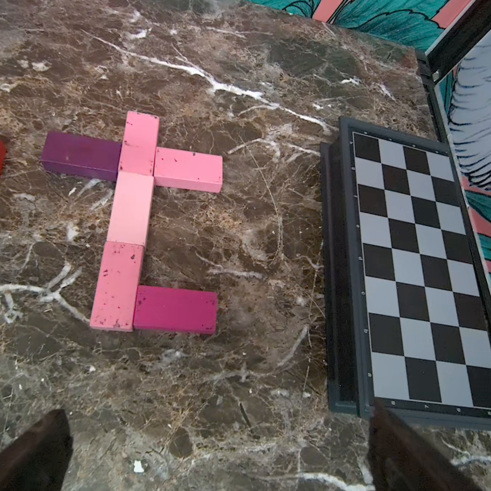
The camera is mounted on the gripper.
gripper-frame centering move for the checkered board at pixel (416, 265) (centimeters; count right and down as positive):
16.8, 3.4
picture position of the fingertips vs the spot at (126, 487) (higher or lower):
higher
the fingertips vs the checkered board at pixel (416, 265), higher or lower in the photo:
lower
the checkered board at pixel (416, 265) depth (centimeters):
25.3
